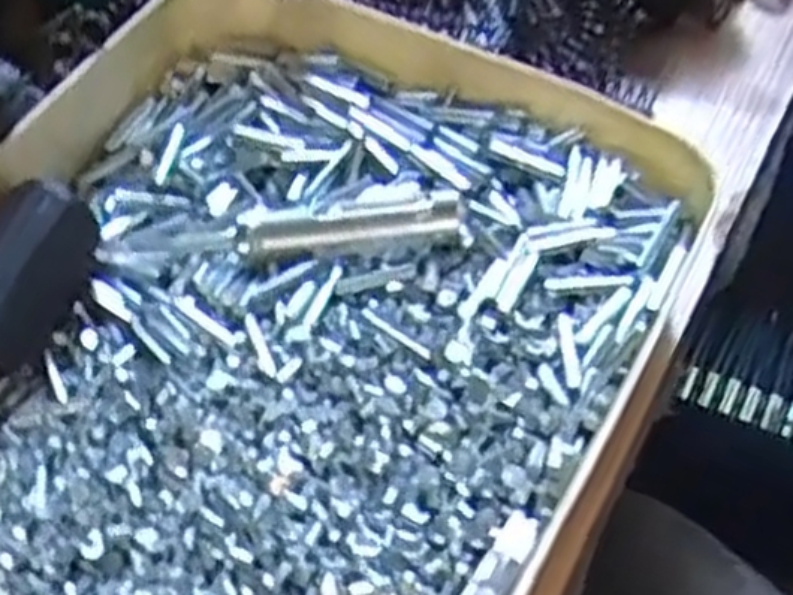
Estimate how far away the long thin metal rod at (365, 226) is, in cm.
38.2
